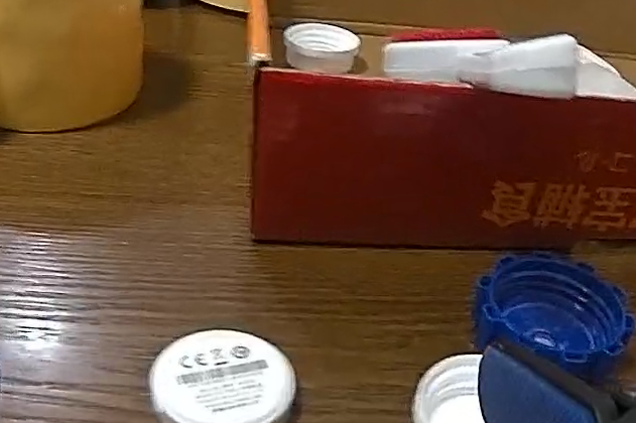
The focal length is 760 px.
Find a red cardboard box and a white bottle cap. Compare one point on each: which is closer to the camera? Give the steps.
Red cardboard box: at (358, 159), depth ≈ 25.8 cm
White bottle cap: at (219, 387), depth ≈ 20.6 cm
Compare the depths: 20.6 < 25.8
Closer: white bottle cap
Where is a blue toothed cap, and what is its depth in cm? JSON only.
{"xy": [548, 305], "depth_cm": 23.8}
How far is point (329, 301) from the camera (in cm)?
25.5
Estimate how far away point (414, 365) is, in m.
0.23
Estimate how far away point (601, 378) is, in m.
0.21
